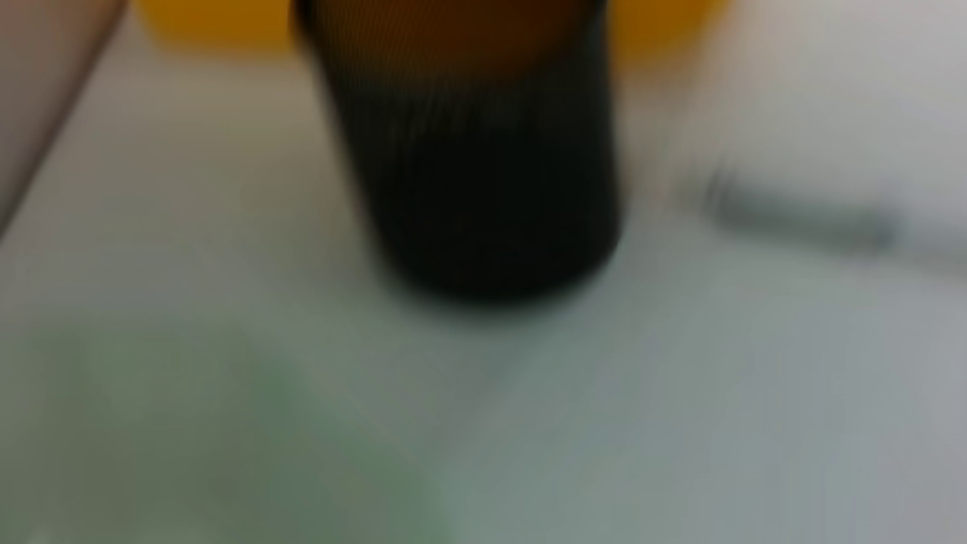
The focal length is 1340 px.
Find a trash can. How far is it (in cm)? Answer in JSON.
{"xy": [452, 18], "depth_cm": 39.1}
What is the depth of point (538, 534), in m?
0.358
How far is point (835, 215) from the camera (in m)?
0.396
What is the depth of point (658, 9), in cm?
41.8
